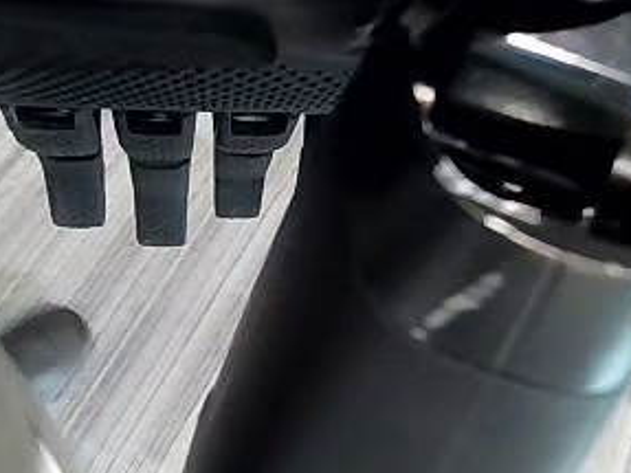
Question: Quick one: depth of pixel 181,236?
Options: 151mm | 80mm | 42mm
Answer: 151mm

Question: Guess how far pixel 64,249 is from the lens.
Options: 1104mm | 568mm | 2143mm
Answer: 568mm

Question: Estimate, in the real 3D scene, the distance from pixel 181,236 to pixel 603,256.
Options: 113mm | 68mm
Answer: 113mm

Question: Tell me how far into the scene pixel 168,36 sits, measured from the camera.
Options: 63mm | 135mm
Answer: 63mm

